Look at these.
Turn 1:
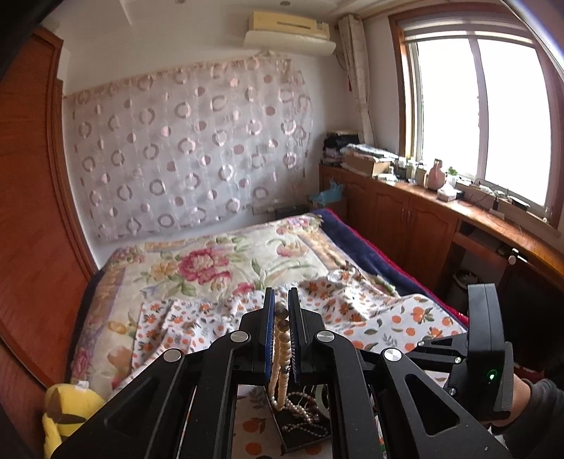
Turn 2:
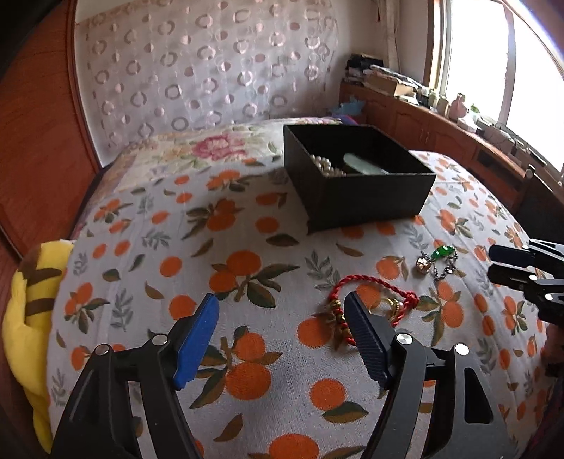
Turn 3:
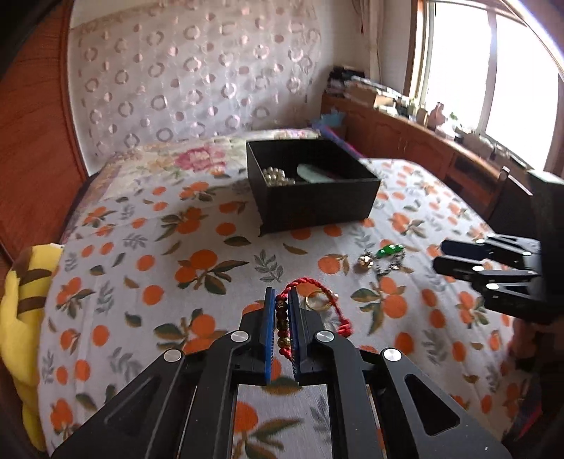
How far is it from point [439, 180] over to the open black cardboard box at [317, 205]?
135.7 centimeters

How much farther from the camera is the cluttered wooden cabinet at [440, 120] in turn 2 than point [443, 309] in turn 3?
79.8 centimeters

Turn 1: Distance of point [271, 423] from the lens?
22.3 centimeters

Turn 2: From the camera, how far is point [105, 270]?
15.9 centimeters

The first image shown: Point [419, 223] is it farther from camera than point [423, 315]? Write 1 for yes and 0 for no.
1

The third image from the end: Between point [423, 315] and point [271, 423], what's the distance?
36.3 centimeters

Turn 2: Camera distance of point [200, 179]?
25.6 centimeters

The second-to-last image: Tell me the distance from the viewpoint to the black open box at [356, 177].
15.4 centimeters

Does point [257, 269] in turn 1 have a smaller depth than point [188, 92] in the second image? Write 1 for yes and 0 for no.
1

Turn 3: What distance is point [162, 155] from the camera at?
103.4 centimeters

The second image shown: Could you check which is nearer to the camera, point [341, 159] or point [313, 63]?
point [341, 159]

